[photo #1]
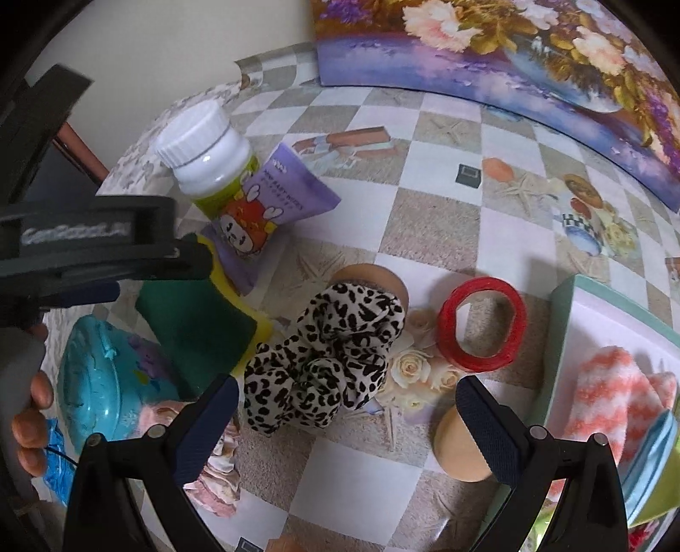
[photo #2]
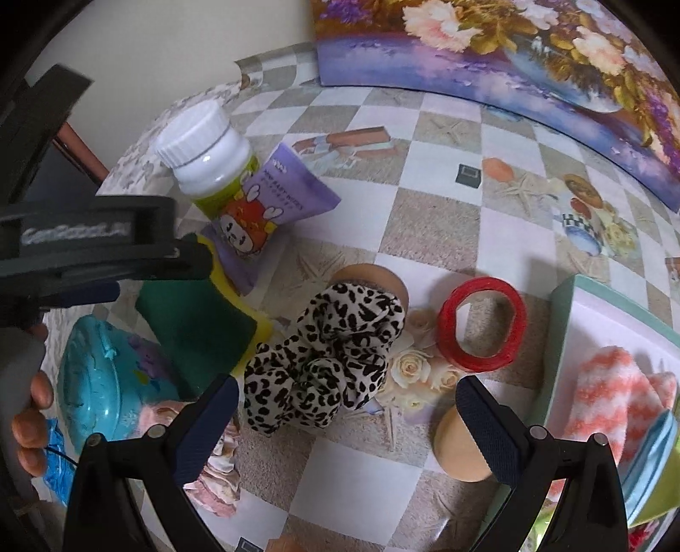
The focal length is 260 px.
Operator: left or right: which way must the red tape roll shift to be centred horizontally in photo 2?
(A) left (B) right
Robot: (A)
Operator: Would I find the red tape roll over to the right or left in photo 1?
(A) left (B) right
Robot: (B)
